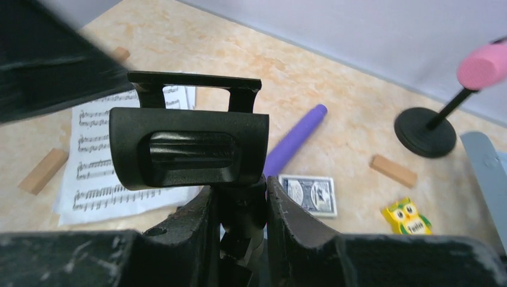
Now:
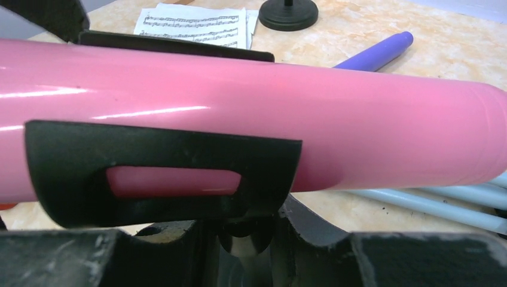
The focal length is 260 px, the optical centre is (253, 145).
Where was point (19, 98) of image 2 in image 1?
out of view
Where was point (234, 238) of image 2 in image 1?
moved
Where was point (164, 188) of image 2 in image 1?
out of view
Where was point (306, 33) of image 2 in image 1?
hidden
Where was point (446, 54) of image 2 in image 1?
[352, 119]
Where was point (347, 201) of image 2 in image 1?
hidden
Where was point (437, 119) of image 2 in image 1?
out of view
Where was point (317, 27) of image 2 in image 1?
hidden
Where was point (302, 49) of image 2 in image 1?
hidden
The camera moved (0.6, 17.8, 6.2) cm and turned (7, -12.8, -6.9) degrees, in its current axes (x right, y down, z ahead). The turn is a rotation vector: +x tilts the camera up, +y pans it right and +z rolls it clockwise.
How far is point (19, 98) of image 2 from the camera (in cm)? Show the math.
Same point in image 1: out of view, so can't triangulate
Depth ~ 5.0 cm
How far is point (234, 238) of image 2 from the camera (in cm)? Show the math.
Same point in image 1: it moved, so can't triangulate
Depth ~ 9.8 cm
